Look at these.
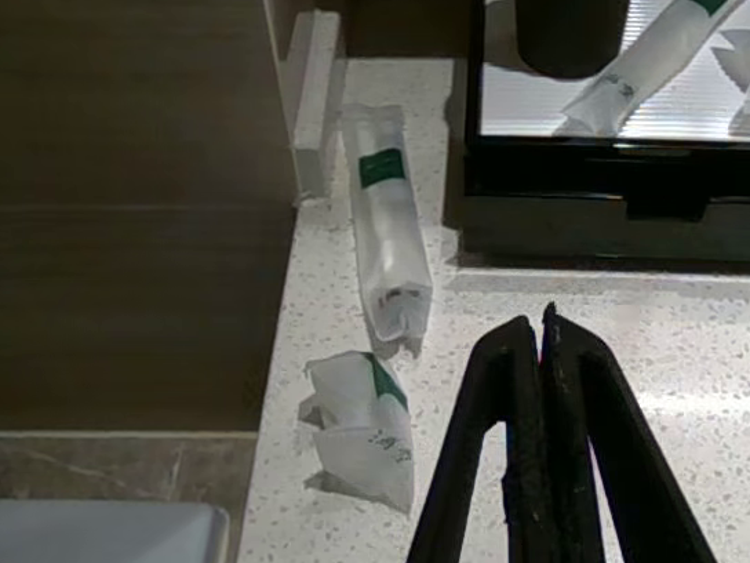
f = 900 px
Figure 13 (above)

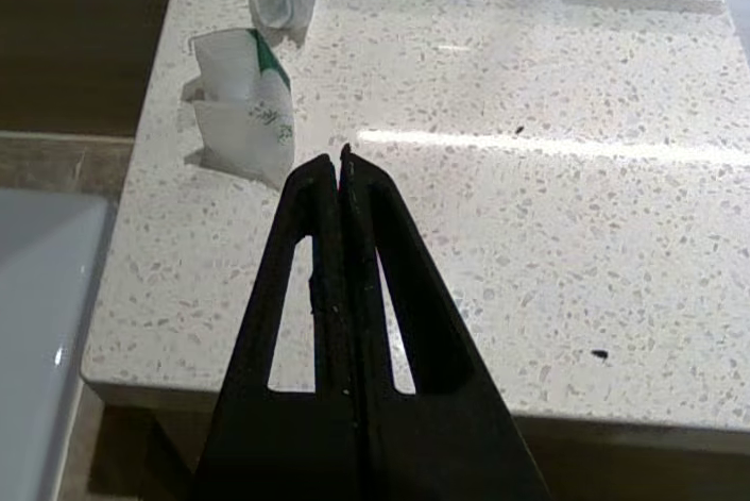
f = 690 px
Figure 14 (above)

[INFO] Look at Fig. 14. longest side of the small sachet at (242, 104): 6.7 centimetres
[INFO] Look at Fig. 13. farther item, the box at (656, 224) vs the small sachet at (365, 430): the box
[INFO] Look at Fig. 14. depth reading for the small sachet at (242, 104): 30.2 centimetres
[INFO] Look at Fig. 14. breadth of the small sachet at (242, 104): 4.5 centimetres
